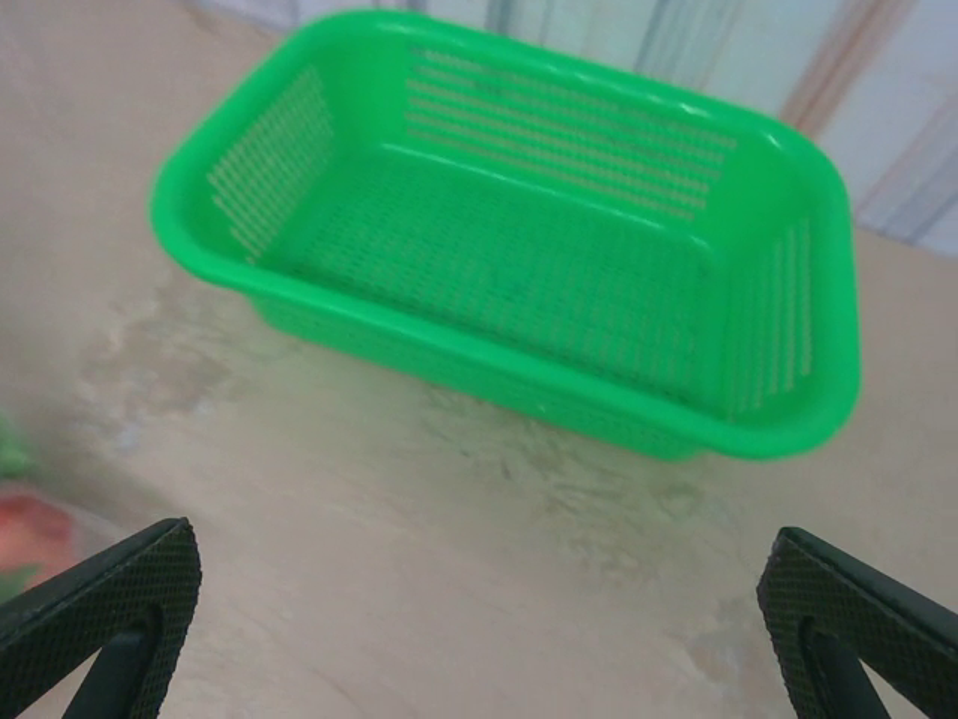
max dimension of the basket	37.8 centimeters
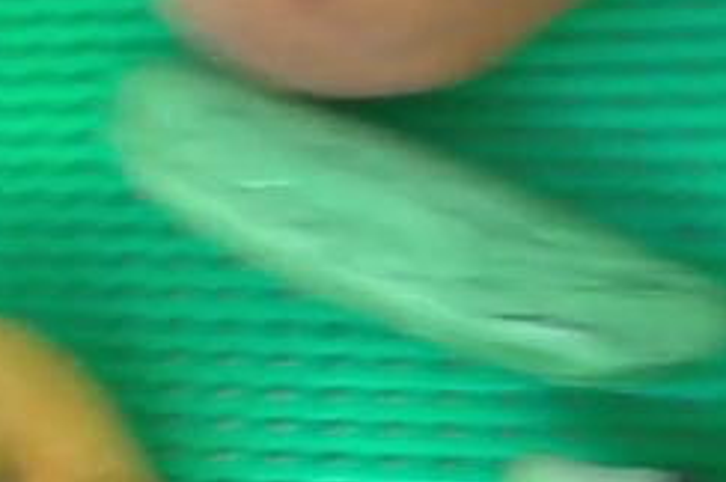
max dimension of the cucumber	11.8 centimeters
